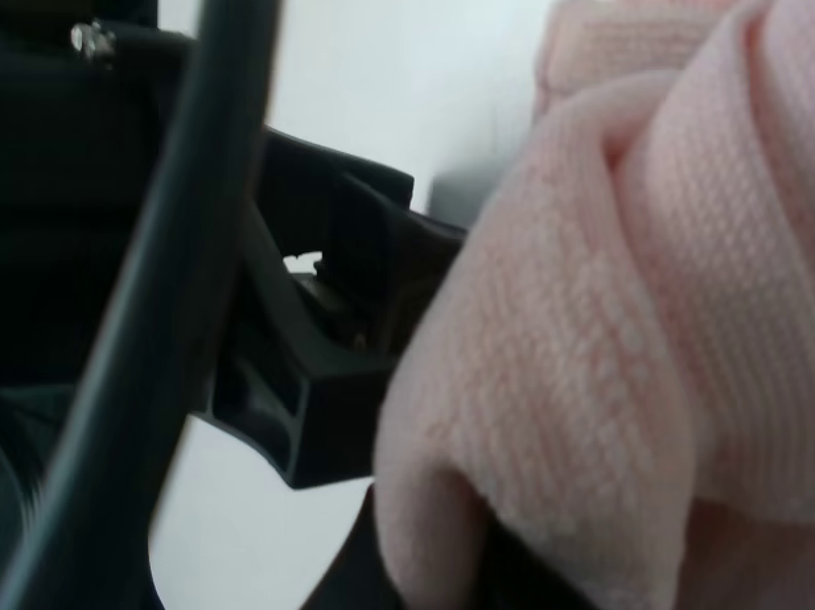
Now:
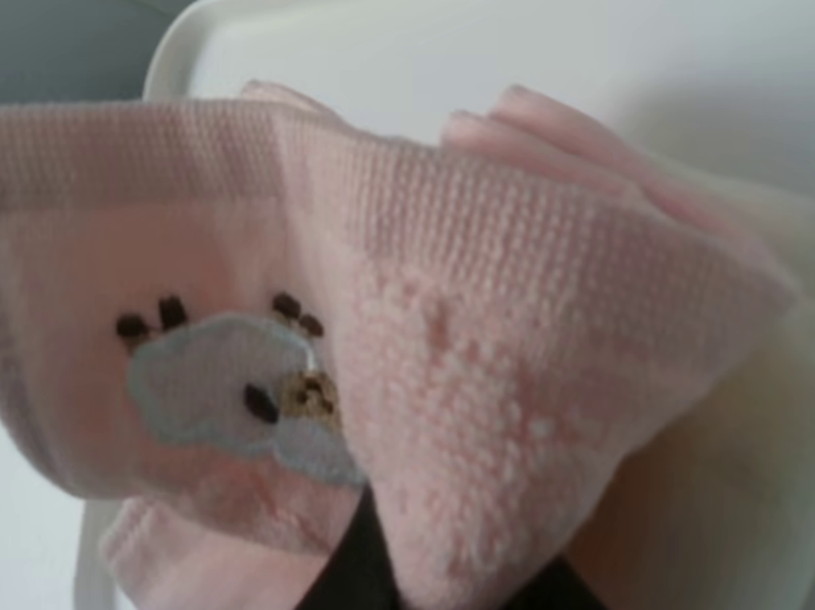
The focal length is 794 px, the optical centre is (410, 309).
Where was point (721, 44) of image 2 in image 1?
out of view
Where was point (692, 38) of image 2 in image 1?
out of view
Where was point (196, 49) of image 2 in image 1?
out of view
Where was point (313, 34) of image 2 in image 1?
out of view
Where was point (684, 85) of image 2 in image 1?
out of view
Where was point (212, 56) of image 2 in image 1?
out of view
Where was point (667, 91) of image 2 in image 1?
out of view
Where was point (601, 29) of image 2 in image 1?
out of view
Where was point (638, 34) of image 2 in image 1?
out of view
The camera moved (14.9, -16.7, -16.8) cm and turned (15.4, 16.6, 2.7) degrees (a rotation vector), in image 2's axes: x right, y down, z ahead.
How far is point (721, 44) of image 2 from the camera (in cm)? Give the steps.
Same point in image 1: out of view, so can't triangulate
Depth ≈ 19.5 cm
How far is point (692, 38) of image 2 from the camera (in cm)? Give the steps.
Same point in image 1: out of view, so can't triangulate
Depth ≈ 19.9 cm
